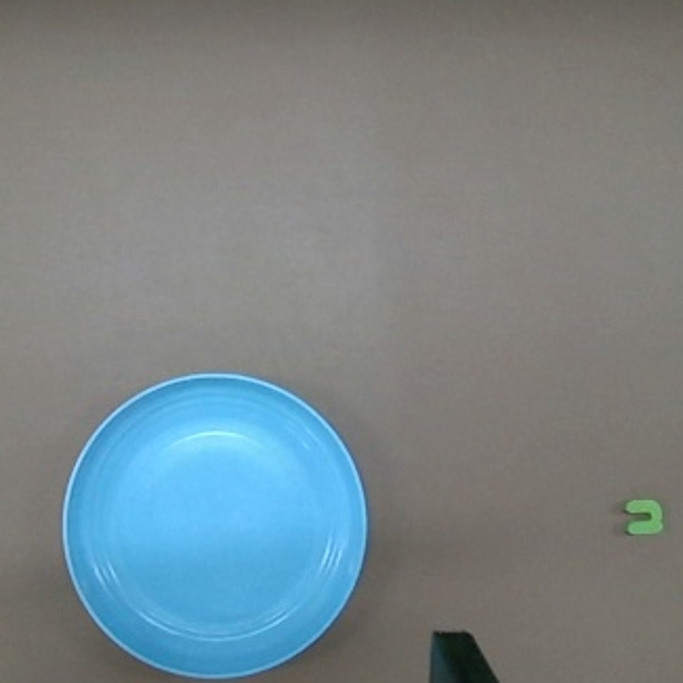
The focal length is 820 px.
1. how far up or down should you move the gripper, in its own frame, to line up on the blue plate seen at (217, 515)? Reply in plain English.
You'd move 4 in down.
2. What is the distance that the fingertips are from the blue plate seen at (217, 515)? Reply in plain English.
About 15 in from the blue plate.
